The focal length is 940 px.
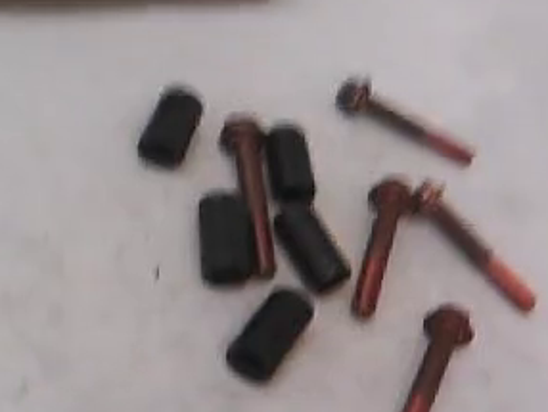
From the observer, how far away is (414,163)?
466mm

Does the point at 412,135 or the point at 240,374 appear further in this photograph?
the point at 412,135

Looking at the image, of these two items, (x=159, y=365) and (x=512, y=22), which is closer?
(x=159, y=365)

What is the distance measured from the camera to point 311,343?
0.353 m

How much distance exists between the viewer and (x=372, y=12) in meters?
0.553

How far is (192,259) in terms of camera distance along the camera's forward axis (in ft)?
1.175

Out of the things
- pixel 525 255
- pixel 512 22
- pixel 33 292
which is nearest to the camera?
pixel 33 292

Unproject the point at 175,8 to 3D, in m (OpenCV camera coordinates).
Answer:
(-0.047, -0.095, 0.468)

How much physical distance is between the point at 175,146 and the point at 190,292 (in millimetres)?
63

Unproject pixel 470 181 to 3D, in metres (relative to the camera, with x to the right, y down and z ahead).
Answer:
(0.100, -0.013, 0.476)

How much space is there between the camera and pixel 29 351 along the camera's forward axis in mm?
301

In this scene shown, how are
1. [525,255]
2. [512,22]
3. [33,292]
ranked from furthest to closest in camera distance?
1. [512,22]
2. [525,255]
3. [33,292]

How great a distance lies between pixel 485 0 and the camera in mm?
625

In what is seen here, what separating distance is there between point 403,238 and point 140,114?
12.6 cm

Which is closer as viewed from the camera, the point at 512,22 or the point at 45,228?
the point at 45,228

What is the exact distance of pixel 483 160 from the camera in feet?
1.624

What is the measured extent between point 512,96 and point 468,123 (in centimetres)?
5.7

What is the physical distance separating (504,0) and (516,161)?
174mm

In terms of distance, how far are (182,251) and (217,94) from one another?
10.3cm

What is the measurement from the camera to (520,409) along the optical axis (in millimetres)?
377

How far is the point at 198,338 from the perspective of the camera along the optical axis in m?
0.333

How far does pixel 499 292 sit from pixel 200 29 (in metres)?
0.190

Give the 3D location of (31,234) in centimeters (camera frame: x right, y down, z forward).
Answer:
(-8.2, 1.0, 33.3)
